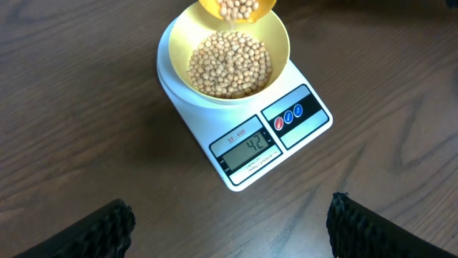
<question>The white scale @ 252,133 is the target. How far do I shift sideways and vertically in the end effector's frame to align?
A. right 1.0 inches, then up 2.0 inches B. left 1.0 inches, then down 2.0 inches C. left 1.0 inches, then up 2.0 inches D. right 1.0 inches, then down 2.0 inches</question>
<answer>D.</answer>
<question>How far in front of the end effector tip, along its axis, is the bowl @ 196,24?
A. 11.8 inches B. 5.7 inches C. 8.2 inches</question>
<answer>C.</answer>
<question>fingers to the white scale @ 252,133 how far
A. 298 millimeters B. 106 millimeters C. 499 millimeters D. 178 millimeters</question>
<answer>D.</answer>
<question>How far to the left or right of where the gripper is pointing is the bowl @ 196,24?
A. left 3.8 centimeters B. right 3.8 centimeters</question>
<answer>A.</answer>
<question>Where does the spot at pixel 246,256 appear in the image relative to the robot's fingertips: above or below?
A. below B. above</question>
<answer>A.</answer>
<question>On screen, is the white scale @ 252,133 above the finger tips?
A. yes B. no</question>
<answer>A.</answer>
